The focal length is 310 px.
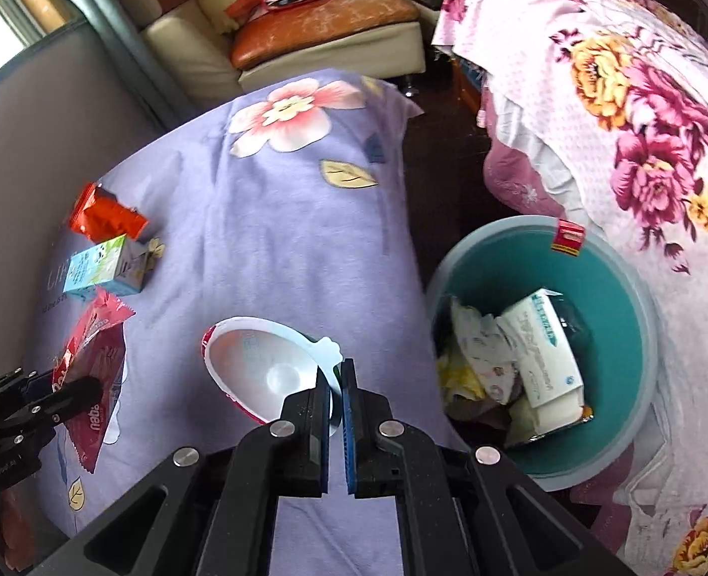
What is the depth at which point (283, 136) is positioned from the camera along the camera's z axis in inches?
10.74

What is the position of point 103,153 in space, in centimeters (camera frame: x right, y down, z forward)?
(-71.8, -39.9, 61.0)

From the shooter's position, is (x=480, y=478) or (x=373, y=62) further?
(x=373, y=62)

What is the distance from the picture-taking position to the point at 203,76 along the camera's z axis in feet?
2.46

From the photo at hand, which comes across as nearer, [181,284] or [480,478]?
[480,478]

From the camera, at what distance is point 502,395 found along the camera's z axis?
24.9cm

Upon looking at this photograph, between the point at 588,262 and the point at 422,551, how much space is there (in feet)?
1.01

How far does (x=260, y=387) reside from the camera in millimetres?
132

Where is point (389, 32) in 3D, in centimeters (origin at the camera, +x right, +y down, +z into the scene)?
(13.0, -81.8, 73.3)

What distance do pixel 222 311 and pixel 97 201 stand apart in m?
0.20

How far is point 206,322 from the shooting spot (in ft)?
0.70

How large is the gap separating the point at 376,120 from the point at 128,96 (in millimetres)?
1034

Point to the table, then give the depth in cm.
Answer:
(289, 210), 23.7 cm

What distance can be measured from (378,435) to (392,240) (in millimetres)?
151

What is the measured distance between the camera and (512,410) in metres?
0.29

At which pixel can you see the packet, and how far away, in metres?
(94, 370), 0.120 metres

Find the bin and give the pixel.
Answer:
(641, 330)

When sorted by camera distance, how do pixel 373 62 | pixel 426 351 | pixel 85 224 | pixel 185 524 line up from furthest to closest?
pixel 373 62 → pixel 85 224 → pixel 426 351 → pixel 185 524

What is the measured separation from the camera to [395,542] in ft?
0.42

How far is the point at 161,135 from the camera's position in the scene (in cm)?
89.4
